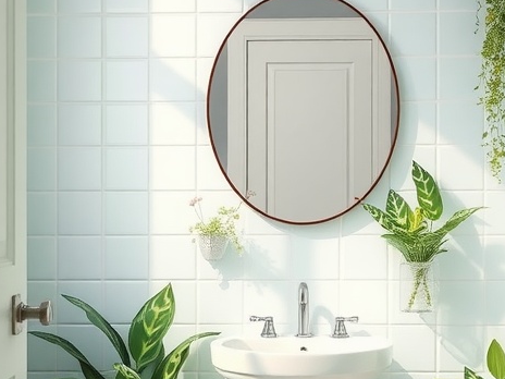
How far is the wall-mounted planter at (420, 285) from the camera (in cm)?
314.3
